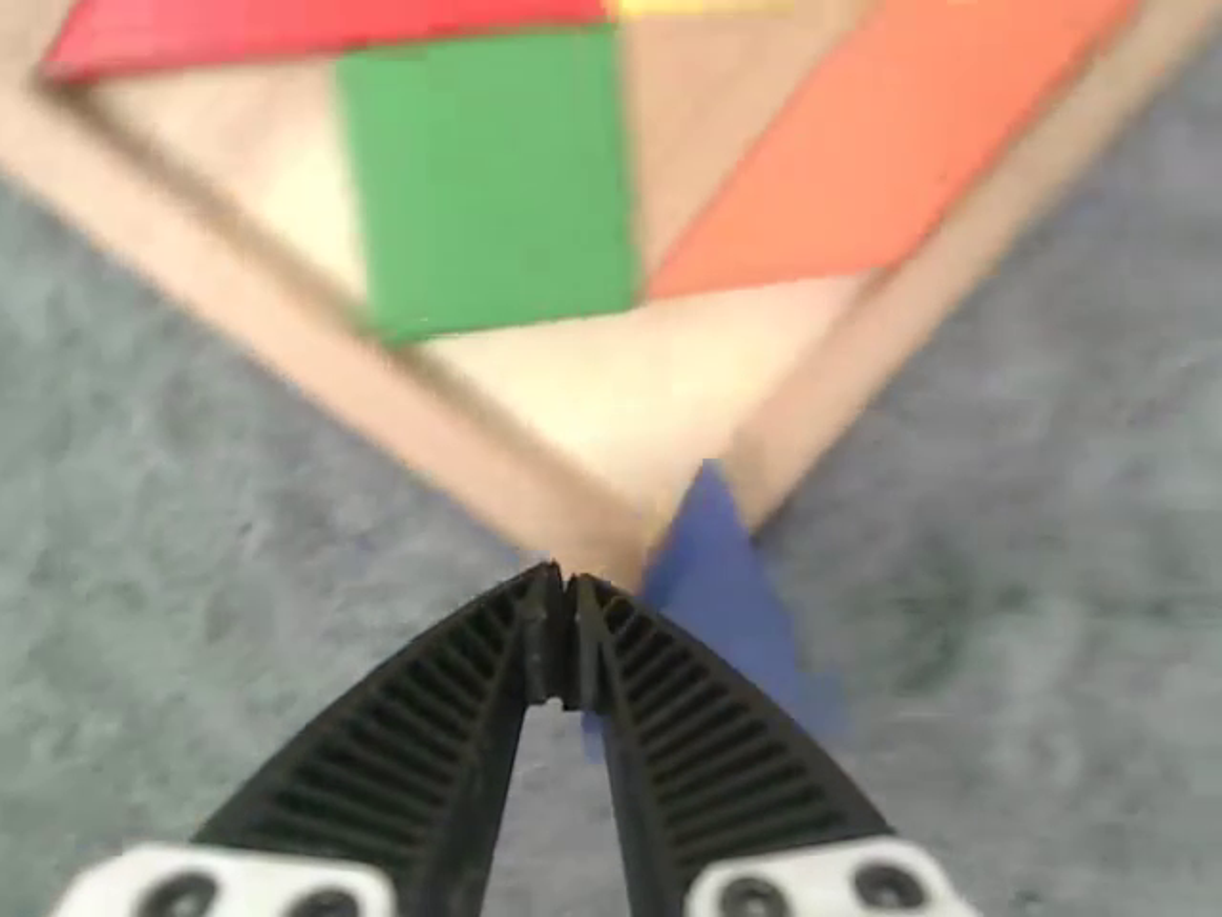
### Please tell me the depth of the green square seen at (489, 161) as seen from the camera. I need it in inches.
4.5 inches.

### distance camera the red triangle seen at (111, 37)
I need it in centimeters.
10.6 centimeters.

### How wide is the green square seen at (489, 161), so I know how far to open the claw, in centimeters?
3.6 centimeters.

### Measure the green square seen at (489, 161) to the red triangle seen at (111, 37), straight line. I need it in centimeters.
4.8 centimeters.

